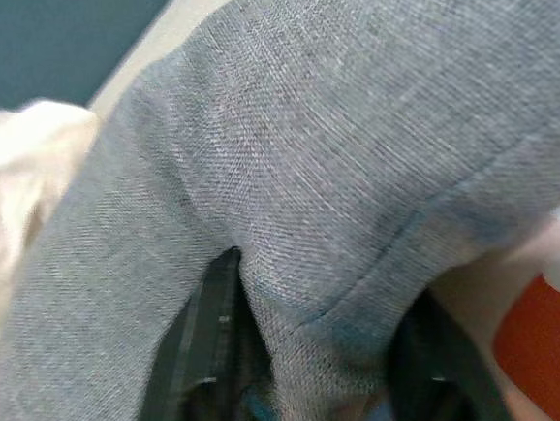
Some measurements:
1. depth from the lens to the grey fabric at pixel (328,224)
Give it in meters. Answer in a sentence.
The grey fabric at pixel (328,224) appears at a camera distance of 0.067 m.
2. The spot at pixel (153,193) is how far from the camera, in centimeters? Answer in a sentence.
Measured from the camera, the spot at pixel (153,193) is 10.6 cm away.
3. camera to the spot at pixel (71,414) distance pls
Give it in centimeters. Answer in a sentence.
The estimated depth of the spot at pixel (71,414) from the camera is 10.1 cm.
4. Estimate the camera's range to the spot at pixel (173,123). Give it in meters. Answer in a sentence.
The spot at pixel (173,123) lies at roughly 0.099 m from the camera.
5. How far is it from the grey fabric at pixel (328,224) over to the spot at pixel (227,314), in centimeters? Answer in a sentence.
A string stretched from the grey fabric at pixel (328,224) to the spot at pixel (227,314) would measure 2.6 cm.
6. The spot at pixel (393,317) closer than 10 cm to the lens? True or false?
true
